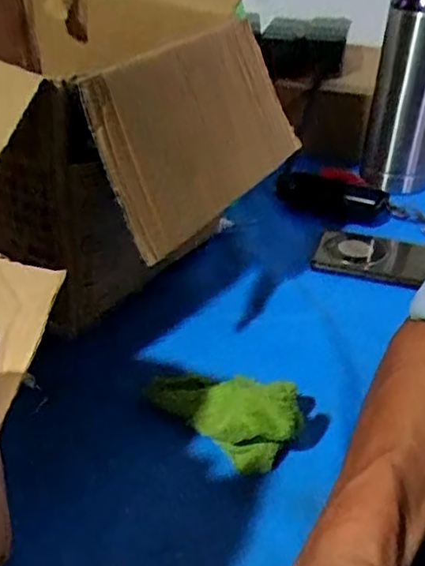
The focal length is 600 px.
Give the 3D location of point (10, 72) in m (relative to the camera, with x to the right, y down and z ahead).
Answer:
(-0.107, -0.111, 0.330)

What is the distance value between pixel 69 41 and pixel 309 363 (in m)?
0.368

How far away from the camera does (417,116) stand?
2.191ft

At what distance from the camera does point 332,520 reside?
0.901ft

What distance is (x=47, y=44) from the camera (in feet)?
1.756

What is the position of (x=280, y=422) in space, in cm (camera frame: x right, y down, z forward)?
(3.9, 8.2, 34.7)

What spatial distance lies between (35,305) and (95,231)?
0.144 m

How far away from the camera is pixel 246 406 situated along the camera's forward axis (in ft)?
1.175

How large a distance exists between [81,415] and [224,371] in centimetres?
11.4

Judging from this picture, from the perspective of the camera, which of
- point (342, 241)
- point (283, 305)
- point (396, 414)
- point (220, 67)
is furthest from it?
point (342, 241)

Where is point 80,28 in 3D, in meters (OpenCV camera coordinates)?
(-0.120, -0.229, 0.571)

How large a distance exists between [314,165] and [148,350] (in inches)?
14.94

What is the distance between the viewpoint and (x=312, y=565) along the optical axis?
25.0cm

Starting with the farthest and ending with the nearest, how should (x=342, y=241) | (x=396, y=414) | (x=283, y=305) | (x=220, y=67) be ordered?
1. (x=342, y=241)
2. (x=283, y=305)
3. (x=220, y=67)
4. (x=396, y=414)

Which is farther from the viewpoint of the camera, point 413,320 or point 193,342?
point 193,342

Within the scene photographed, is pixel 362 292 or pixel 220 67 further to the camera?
pixel 362 292

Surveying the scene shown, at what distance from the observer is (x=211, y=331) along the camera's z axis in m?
0.475

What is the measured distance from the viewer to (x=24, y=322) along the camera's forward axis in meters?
0.274

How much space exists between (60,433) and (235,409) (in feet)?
0.357

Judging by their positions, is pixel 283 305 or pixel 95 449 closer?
pixel 95 449

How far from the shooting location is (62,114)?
1.094 ft

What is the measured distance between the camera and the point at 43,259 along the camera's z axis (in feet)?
1.312

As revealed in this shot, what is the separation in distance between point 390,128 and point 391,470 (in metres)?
0.482
